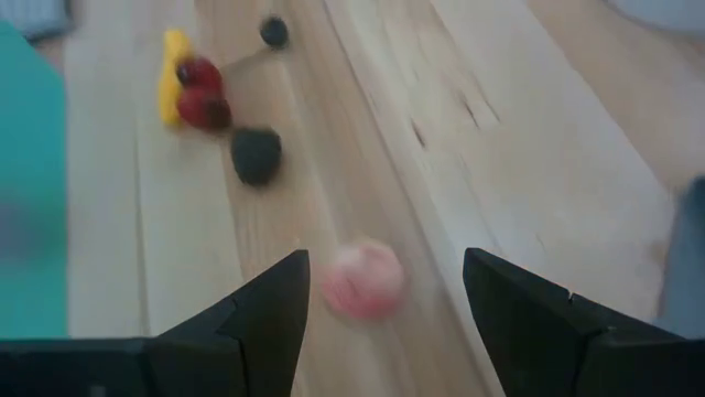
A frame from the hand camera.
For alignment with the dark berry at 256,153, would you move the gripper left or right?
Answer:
Left.
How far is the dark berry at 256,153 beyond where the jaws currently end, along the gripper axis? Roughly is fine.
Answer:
~6 centimetres.
